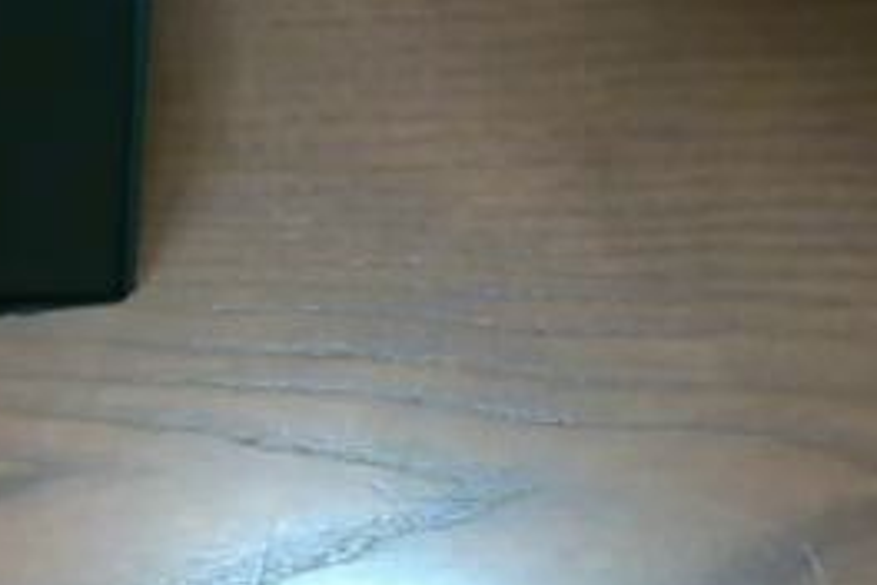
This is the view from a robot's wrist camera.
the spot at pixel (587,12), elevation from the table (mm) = 0
